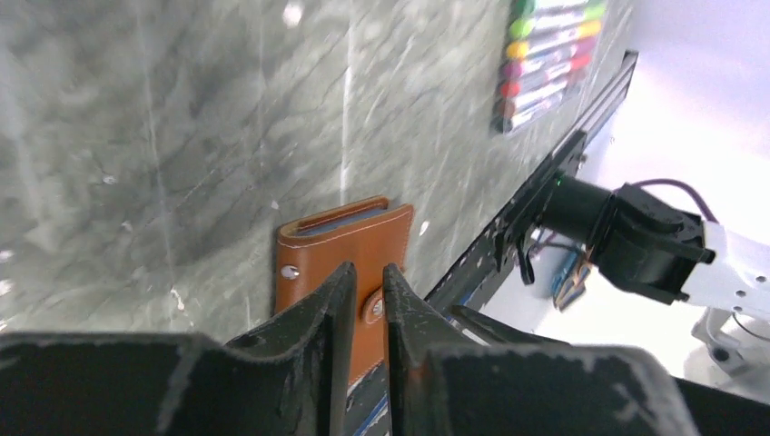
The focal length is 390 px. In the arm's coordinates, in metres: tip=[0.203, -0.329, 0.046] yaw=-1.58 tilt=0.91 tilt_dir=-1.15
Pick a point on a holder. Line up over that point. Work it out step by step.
Holder: at (340, 250)
Going straight down, the gripper lands at: (321, 239)
Gap right in the picture ~ 0.010 m
Gap up in the picture ~ -0.010 m
Picture right, in the arm's axes = (cos(yaw), sin(yaw)) = (cos(-1.58), sin(-1.58)) = (-0.009, -1.000)
Picture up, in the arm's axes = (-sin(yaw), cos(yaw)) = (1.000, -0.009)
Move = gap right * picture right + gap up * picture up = 0.010 * (-0.009, -1.000) + (-0.010) * (1.000, -0.009) = (-0.010, -0.010) m
New position = tip + move = (0.203, -0.329) + (-0.010, -0.010) = (0.193, -0.339) m
Distance to move = sqrt((-0.010)**2 + (-0.010)**2) = 0.014 m
Lined up before the move (within 0.02 m)? 0.014 < 0.02, so yes
